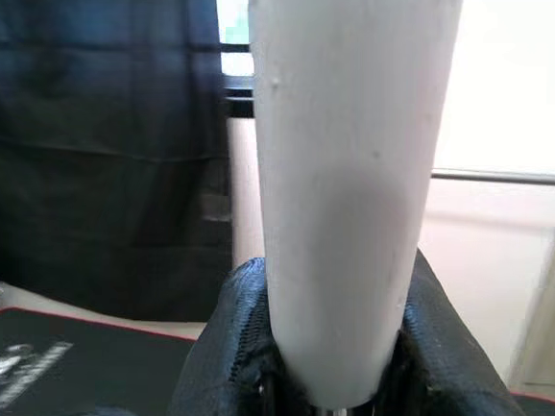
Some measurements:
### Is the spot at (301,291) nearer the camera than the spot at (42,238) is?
yes

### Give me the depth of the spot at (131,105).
approximately 74.3 cm

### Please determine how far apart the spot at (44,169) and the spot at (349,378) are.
approximately 90.7 cm

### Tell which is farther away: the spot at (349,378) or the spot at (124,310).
the spot at (124,310)

